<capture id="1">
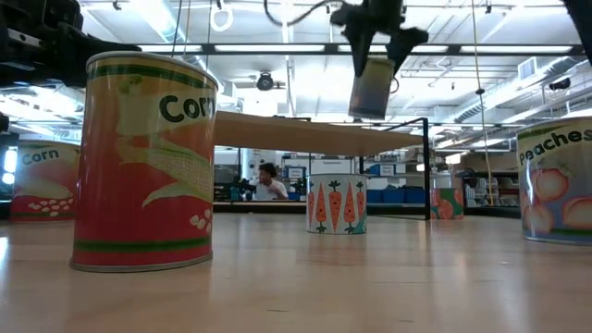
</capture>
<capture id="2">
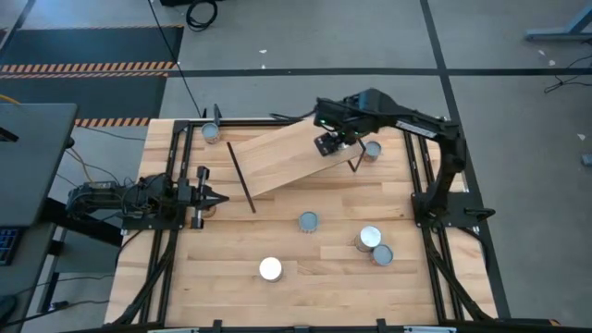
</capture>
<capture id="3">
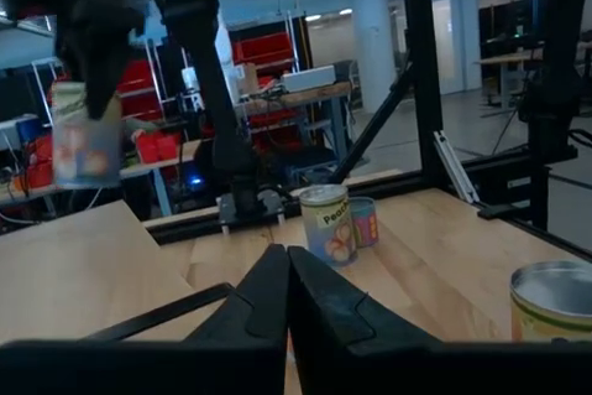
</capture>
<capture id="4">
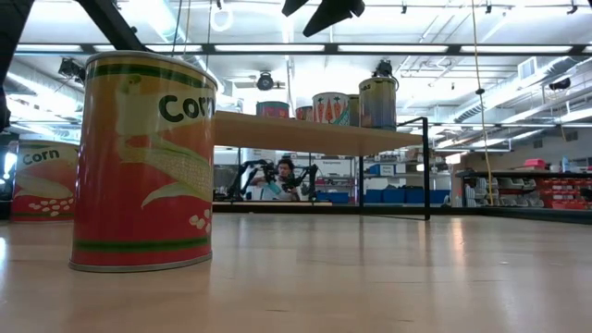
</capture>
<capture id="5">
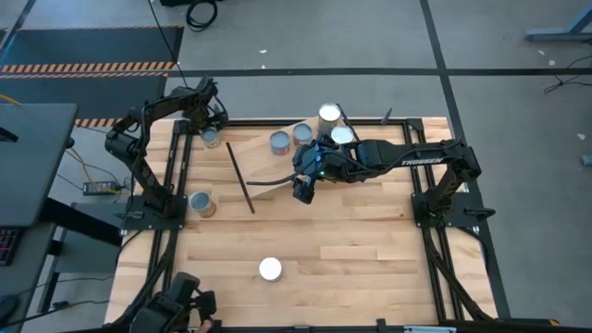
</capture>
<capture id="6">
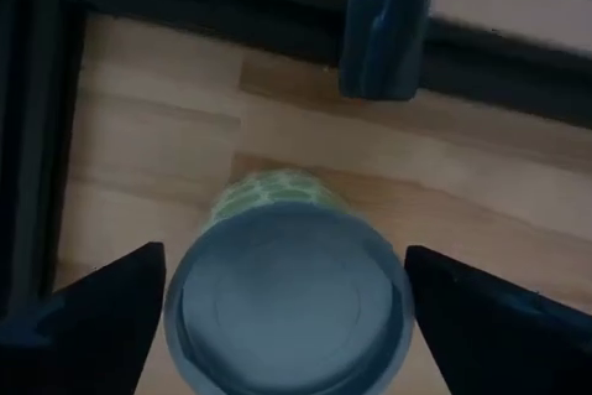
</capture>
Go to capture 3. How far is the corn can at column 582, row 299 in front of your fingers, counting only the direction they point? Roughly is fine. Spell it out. twelve centimetres
